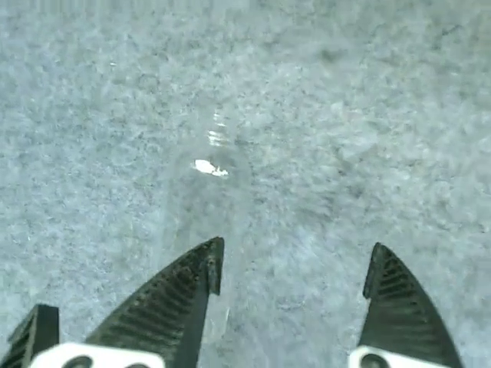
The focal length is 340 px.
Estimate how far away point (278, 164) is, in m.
0.186
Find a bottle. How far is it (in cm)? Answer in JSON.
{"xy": [209, 185], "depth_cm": 19.4}
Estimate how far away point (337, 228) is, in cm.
18.3
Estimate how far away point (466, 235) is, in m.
0.172
